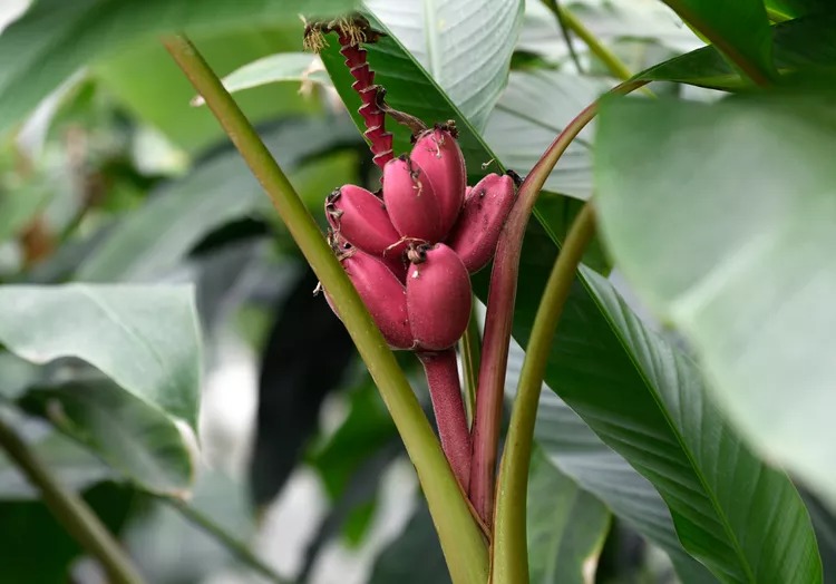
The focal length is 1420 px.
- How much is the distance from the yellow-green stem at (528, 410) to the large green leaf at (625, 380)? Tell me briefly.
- Somewhere around 17.6 centimeters.
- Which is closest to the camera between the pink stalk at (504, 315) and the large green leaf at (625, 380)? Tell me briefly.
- The pink stalk is in front.
